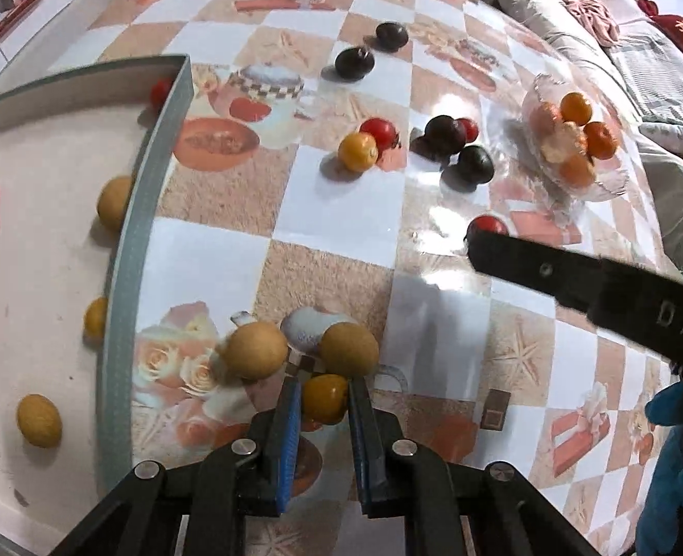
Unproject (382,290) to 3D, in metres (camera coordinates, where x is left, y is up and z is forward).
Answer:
(-0.021, -0.006, 0.163)

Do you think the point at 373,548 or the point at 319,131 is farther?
the point at 319,131

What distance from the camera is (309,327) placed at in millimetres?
150

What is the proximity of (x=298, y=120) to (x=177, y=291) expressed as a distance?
122mm

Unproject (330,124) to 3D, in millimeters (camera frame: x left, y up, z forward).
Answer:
(6, 96, 183)

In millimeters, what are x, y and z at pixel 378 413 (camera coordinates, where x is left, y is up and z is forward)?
(-12, -43, 94)

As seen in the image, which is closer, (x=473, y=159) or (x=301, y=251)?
(x=301, y=251)

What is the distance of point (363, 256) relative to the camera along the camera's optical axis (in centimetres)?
16.5

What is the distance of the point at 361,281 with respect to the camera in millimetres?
162

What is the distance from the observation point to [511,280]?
0.11 m

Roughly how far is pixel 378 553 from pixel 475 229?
17.8 centimetres

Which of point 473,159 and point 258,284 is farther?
point 473,159

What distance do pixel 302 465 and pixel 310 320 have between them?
0.07 metres

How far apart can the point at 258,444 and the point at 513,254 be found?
0.11 meters

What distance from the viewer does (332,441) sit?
0.14m

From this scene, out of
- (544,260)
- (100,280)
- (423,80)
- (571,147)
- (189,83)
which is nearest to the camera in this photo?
(544,260)

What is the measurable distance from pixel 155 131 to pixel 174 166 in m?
0.04

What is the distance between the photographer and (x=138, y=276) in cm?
13.0

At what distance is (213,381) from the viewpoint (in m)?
0.13

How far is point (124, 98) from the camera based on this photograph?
151 mm

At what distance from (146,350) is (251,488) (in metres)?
0.10

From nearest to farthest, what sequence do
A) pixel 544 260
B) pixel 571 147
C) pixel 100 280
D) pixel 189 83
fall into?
1. pixel 544 260
2. pixel 100 280
3. pixel 189 83
4. pixel 571 147

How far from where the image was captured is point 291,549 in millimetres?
119
